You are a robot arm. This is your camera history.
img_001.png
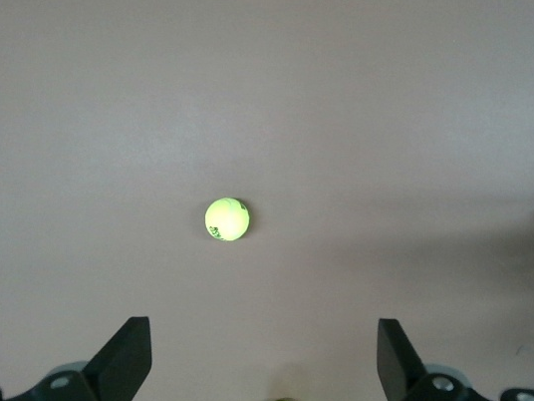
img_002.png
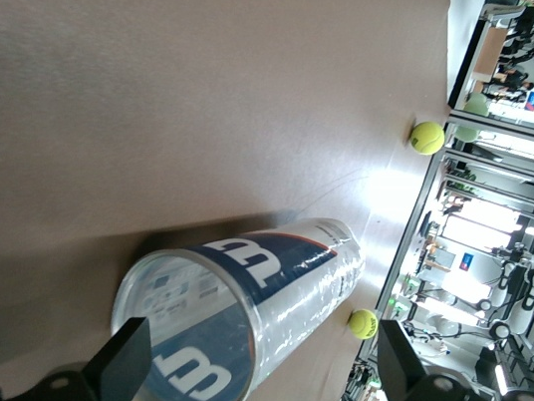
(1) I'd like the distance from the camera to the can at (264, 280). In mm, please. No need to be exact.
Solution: The camera is 178 mm from the can at (264, 280).
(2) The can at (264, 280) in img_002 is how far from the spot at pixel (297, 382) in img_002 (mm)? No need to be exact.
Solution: About 508 mm, straight-line.
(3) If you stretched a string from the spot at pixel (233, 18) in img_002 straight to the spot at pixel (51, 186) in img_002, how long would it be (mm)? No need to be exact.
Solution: Approximately 112 mm.
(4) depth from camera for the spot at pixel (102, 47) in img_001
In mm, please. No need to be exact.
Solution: The camera is 640 mm from the spot at pixel (102, 47) in img_001.
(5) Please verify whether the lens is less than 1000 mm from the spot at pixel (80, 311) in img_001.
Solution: Yes
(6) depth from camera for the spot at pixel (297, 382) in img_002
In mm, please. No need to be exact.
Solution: Somewhere near 615 mm.
